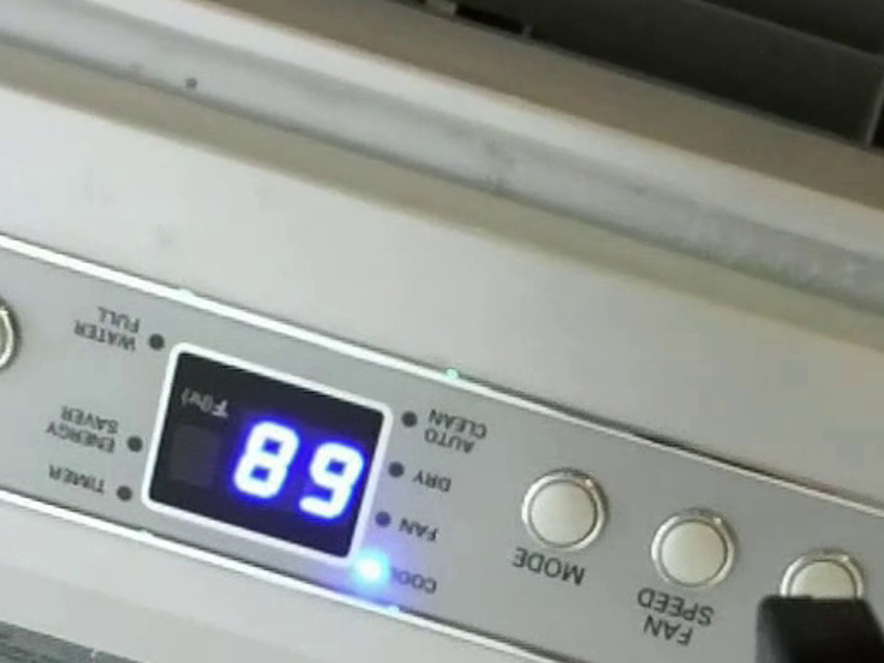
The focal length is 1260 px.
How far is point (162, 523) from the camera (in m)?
0.242
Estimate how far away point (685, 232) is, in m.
0.238
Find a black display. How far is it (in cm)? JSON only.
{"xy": [272, 445], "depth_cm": 23.8}
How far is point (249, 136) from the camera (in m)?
0.233
